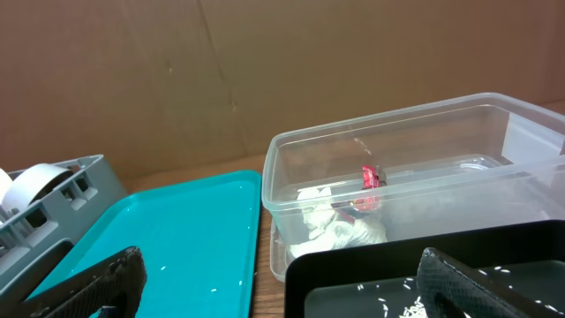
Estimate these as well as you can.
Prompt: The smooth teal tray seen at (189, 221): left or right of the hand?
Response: left

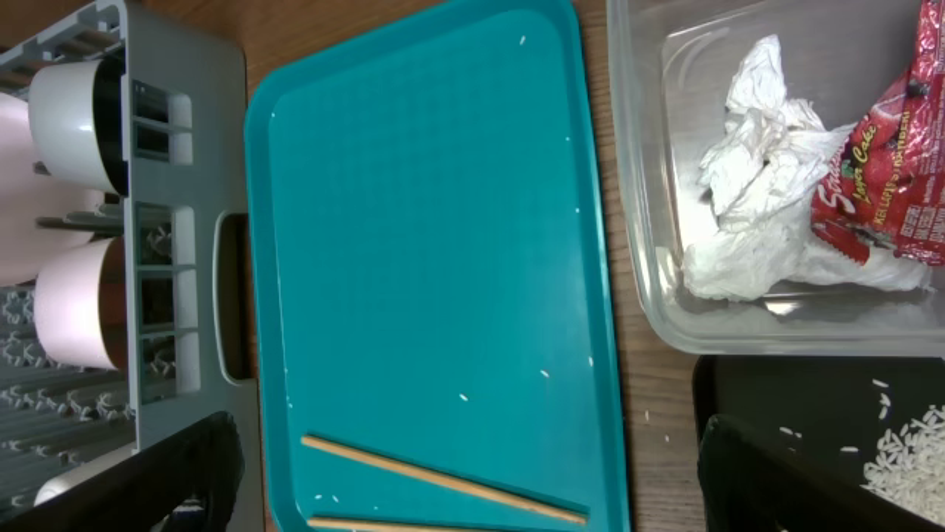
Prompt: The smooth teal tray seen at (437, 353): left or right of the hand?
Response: left

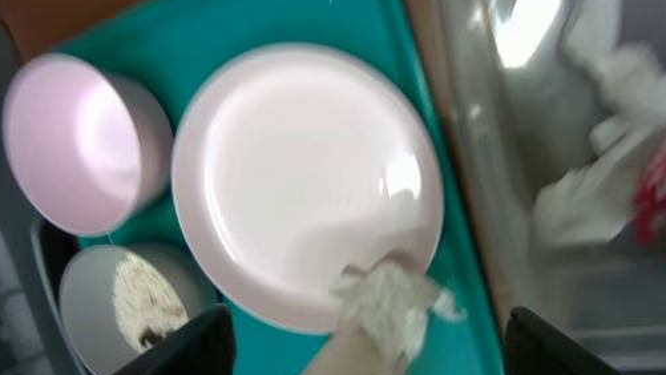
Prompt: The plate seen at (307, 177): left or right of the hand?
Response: left

